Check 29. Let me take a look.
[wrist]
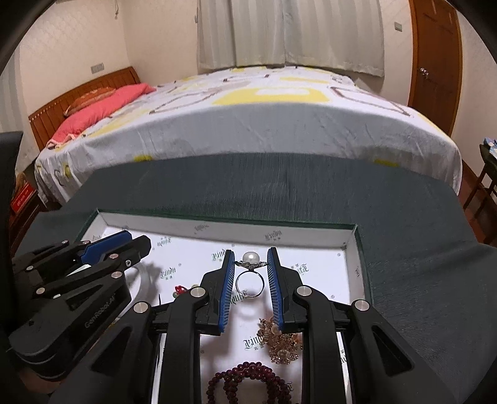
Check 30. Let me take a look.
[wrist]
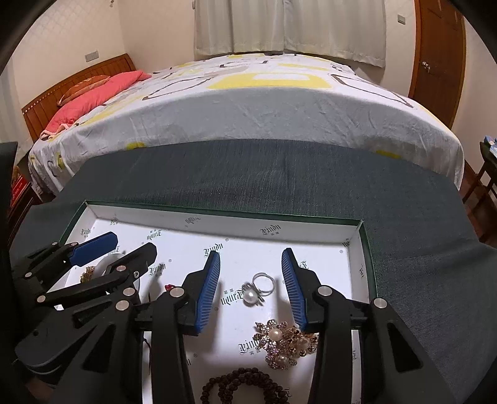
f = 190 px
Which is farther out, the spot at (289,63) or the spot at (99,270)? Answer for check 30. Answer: the spot at (289,63)
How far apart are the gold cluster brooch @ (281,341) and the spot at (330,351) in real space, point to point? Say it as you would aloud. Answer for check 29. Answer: nine centimetres
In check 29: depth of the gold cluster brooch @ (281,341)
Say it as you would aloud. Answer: eleven centimetres
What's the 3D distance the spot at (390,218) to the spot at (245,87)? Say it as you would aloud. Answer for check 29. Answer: fifty-three centimetres
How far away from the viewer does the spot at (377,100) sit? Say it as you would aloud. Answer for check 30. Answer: twenty-five centimetres
